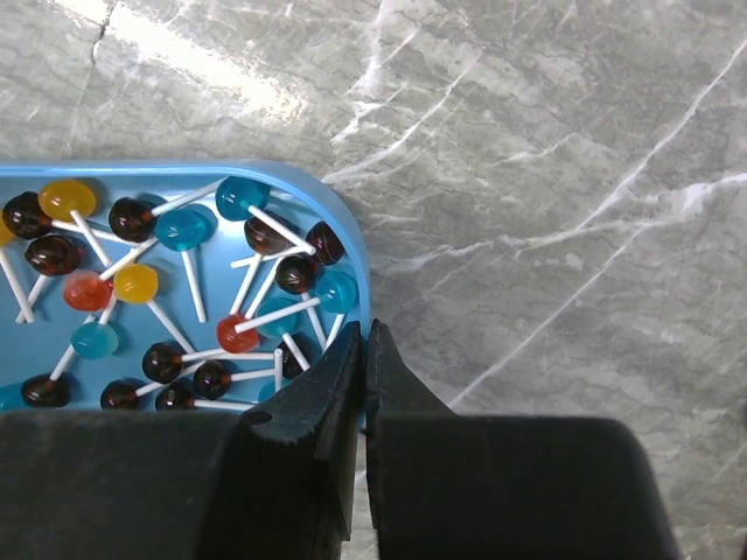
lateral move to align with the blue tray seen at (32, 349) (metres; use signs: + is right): -0.132
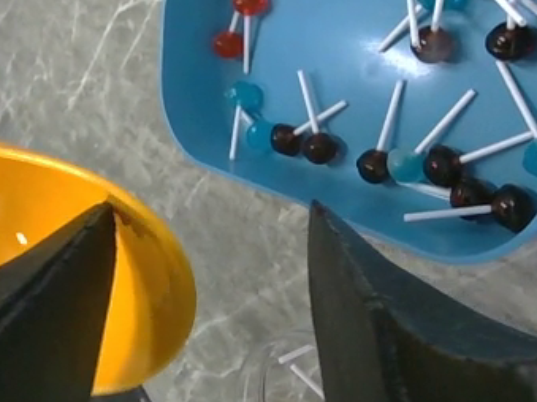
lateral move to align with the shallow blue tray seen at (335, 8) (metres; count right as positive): +0.048
